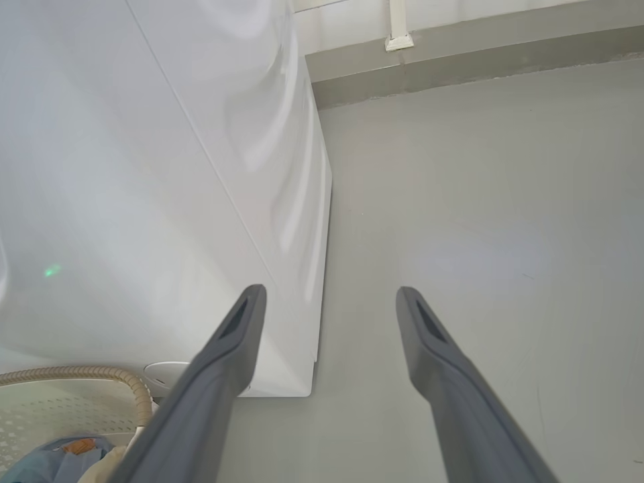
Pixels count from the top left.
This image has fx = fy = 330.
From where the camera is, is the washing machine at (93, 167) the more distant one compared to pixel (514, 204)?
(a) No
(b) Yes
a
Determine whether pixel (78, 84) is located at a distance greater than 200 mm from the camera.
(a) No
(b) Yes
a
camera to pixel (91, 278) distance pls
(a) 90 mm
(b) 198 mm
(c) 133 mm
b
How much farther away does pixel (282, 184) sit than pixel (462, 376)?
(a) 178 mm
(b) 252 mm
b
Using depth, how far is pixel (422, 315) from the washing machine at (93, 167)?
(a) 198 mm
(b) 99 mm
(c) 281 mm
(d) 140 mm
d
